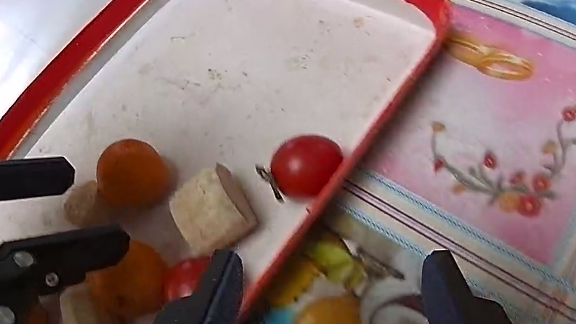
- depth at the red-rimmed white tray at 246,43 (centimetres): 26.6
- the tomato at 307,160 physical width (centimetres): 2.6
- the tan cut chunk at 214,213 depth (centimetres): 17.7
